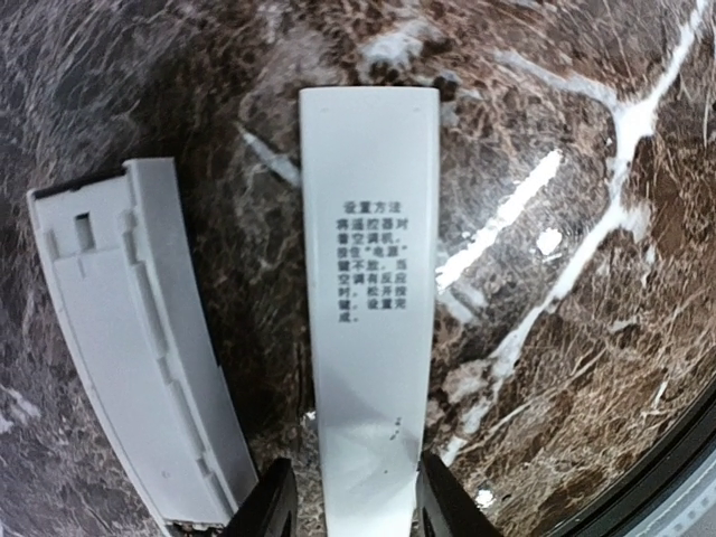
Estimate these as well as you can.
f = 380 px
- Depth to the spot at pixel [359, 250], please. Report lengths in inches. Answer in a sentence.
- By my estimate, the spot at pixel [359, 250] is 3.1 in from the camera.
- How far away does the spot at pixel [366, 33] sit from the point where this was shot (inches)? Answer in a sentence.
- The photo places the spot at pixel [366, 33] at a depth of 2.9 in.
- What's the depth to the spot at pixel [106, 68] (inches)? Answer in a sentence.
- Measured from the camera, the spot at pixel [106, 68] is 2.9 in away.
